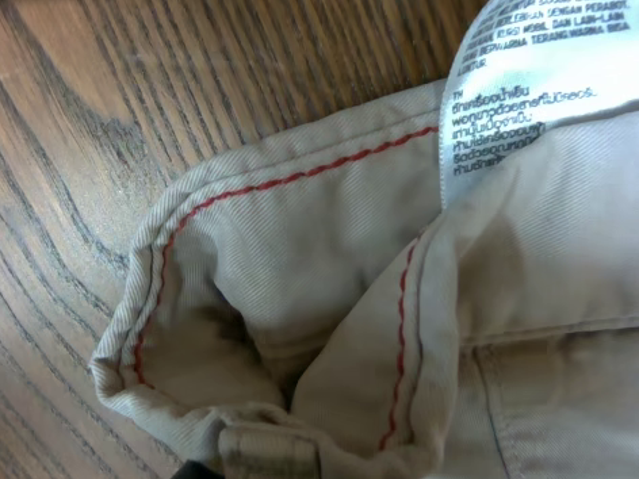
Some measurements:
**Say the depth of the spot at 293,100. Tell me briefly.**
Estimated at 8.8 centimeters.

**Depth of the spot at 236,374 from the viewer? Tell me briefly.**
The spot at 236,374 sits about 9.5 centimeters away.

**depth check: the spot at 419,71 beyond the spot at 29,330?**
No.

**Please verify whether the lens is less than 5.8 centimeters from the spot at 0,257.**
No.

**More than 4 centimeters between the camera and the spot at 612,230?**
Yes.

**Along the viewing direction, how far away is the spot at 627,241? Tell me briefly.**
That's 8.6 centimeters.

